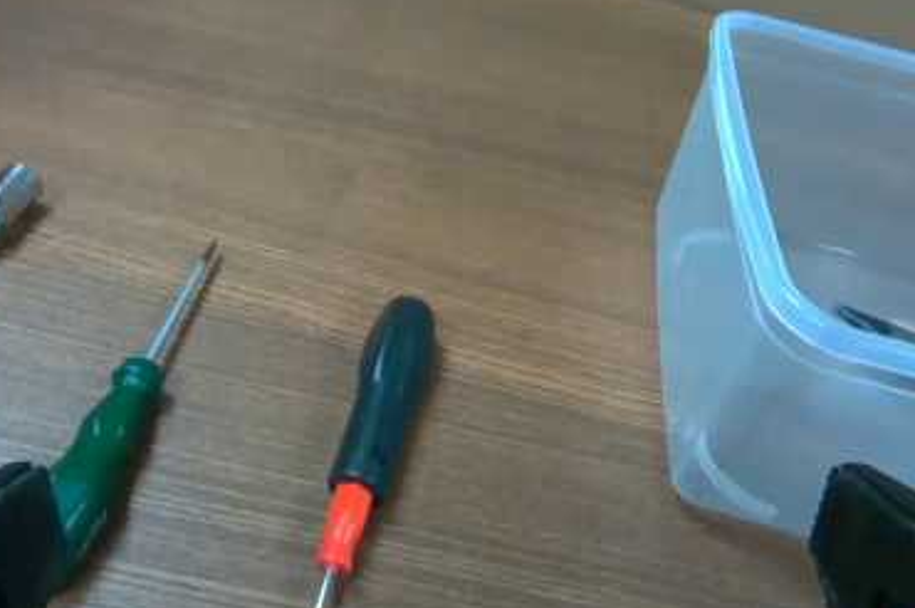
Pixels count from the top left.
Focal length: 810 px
If the green-handled screwdriver at <92, 465> were slid straight up to the top edge of the photo, would it still be in the right half?

no

Reading the photo row by row from the top, which of the black-handled screwdriver at <401, 342> or the green-handled screwdriver at <92, 465> would you reach first?

the black-handled screwdriver

Suppose the green-handled screwdriver at <92, 465> gets packed so it sits right over the black-handled screwdriver at <401, 342>. In the photo, does the green-handled screwdriver at <92, 465> move left or right?

right

